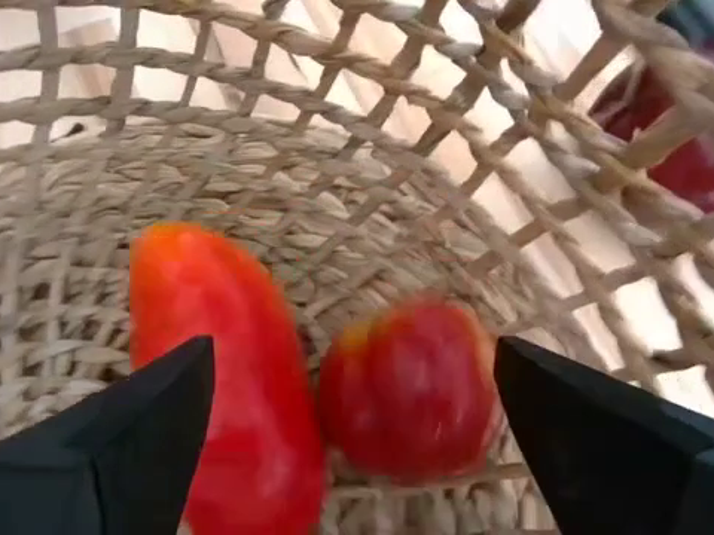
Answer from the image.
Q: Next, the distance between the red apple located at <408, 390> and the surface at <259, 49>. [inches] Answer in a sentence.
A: The surface at <259, 49> lies at a distance from the red apple located at <408, 390> of about 5.1 inches.
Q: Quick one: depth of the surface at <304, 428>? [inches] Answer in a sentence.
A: The camera is separated from the surface at <304, 428> by 6.2 inches.
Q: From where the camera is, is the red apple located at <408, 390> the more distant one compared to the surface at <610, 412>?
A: Yes.
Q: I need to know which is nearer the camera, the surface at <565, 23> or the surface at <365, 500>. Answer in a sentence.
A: Checking the surface at <565, 23> against the surface at <365, 500>, the one with less depth is the surface at <365, 500>.
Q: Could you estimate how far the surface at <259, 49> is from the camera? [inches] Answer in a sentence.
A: Relative to the camera, the surface at <259, 49> sits at a depth of 6.9 inches.
